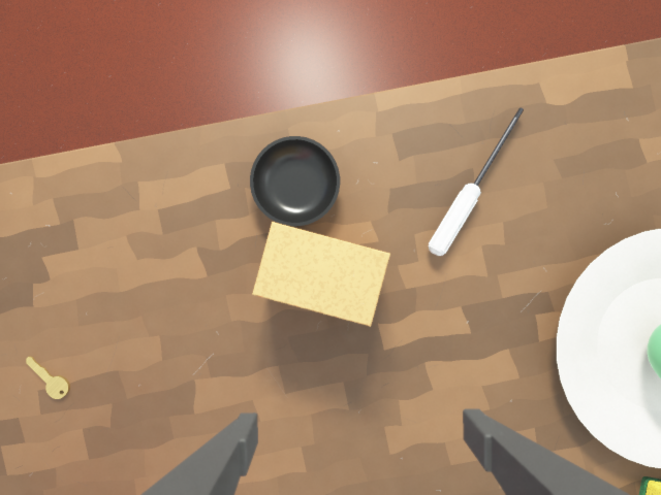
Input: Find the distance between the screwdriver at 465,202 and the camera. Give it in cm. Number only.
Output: 34.9
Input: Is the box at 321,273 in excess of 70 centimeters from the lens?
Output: Nope
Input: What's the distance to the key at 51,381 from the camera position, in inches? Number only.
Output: 14.2
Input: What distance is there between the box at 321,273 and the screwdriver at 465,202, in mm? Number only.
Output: 147
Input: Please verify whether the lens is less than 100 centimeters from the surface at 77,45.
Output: Nope
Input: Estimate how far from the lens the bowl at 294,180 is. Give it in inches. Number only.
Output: 14.2
